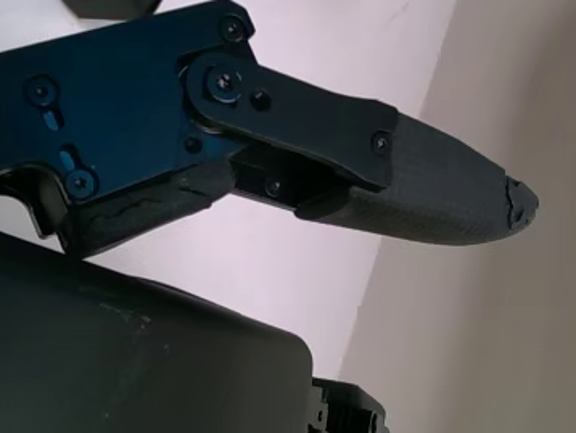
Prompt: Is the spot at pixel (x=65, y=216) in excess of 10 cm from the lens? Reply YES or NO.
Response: NO

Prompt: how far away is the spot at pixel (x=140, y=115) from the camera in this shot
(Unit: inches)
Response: The depth is 3.3 in.

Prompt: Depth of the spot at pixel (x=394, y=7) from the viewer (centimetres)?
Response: That's 58.5 cm.

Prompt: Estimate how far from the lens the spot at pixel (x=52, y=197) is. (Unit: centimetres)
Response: The depth is 8.1 cm.

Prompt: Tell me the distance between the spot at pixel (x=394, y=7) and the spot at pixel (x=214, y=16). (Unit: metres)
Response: They're about 0.534 m apart.

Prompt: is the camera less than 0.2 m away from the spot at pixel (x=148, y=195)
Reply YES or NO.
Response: YES

